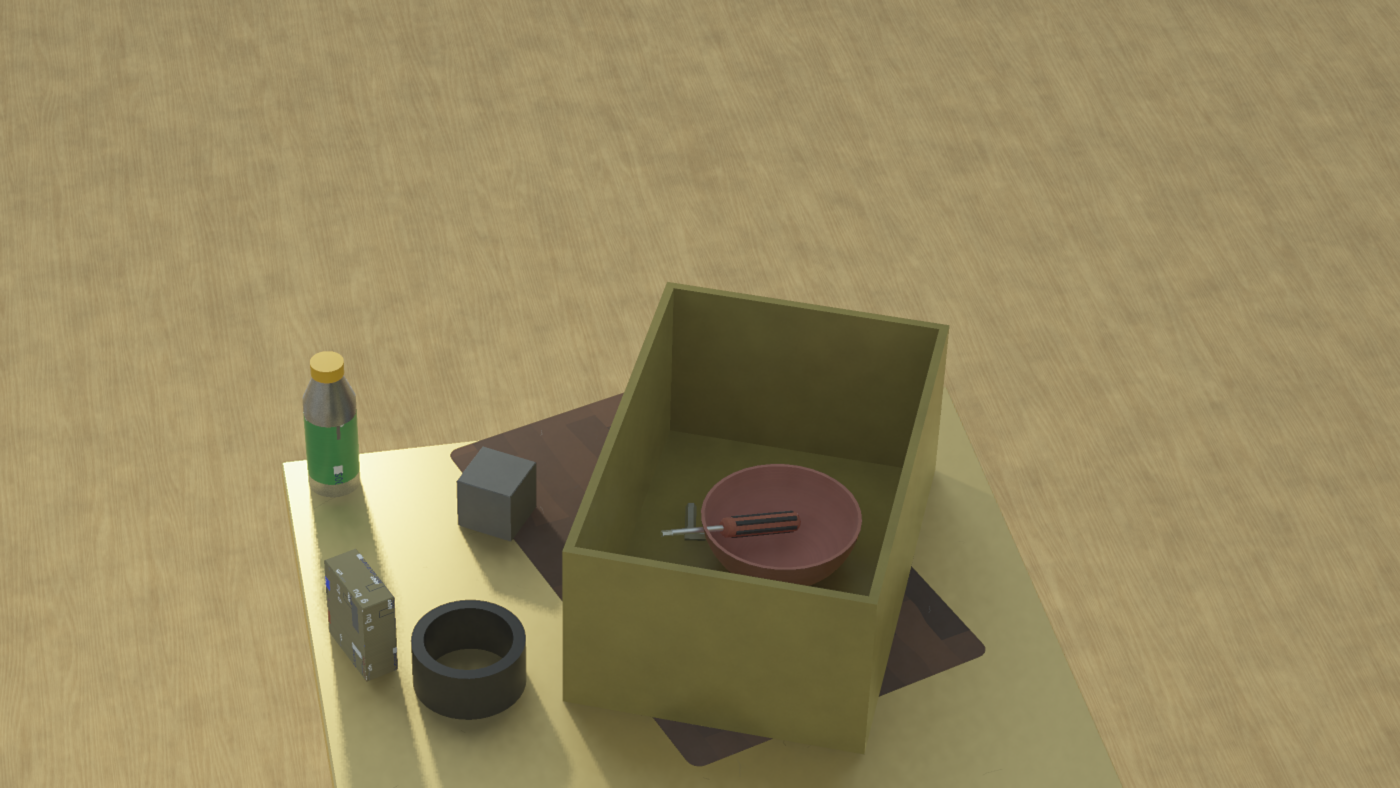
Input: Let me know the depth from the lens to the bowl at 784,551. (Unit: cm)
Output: 270
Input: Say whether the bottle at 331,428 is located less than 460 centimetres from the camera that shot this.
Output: yes
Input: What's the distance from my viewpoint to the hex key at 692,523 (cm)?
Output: 272
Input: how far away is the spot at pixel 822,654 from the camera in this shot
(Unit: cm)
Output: 246
